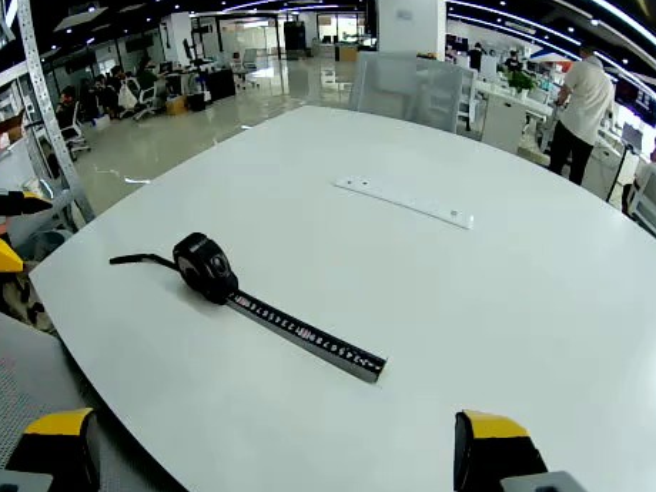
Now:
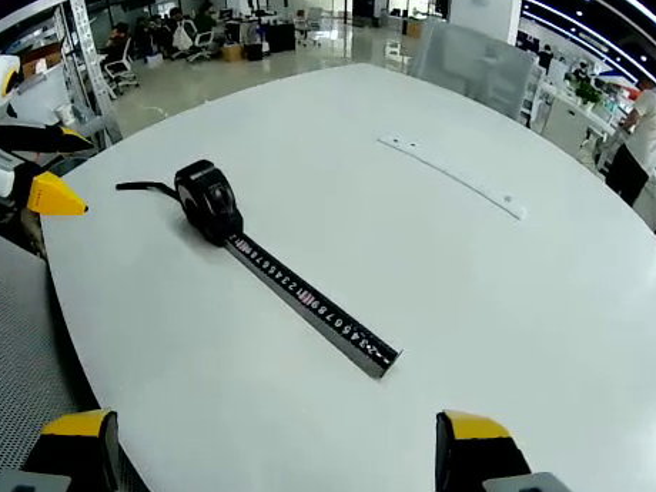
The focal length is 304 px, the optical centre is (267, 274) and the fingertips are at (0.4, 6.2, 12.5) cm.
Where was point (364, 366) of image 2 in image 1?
[361, 375]
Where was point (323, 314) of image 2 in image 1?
[320, 343]
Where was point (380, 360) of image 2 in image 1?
[372, 368]
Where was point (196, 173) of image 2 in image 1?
[193, 245]
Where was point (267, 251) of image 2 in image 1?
[264, 302]
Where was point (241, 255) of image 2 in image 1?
[242, 309]
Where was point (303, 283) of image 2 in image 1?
[299, 322]
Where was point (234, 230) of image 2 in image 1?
[232, 289]
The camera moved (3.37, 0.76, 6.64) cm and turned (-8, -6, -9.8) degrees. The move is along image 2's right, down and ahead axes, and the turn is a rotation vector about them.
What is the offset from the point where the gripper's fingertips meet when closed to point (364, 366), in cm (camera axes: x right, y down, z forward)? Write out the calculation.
Match in image 1: (361, 375)
Lens distortion: too large to triangulate
Estimated depth ≈ 24.0 cm
Right of the camera ≈ 8.3 cm
Down from the camera ≈ 7.8 cm
From the fingertips = (right, down, depth) - fingertips = (8.3, 7.8, 24.0) - (0.4, 6.2, 12.5) = (7.9, 1.6, 11.5) cm
If I closed now, would that point be between the fingertips? no
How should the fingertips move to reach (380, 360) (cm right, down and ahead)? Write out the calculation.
Match in image 1: (372, 368)
Lens distortion: too large to triangulate
Estimated depth ≈ 23.3 cm
Right of the camera ≈ 9.3 cm
Down from the camera ≈ 7.1 cm
From the fingertips = (right, down, depth) - fingertips = (9.3, 7.1, 23.3) - (0.4, 6.2, 12.5) = (8.9, 0.9, 10.8) cm
If I closed now, would that point be between the fingertips? no
